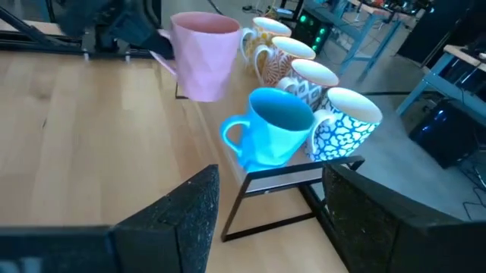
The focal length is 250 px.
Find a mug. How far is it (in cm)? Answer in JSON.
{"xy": [353, 114], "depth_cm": 32.7}
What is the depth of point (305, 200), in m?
0.528
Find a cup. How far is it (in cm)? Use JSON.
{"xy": [287, 49], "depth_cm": 43.7}
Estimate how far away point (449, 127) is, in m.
2.232
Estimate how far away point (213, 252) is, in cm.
39.9
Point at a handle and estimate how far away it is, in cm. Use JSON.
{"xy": [237, 120], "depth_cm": 29.1}
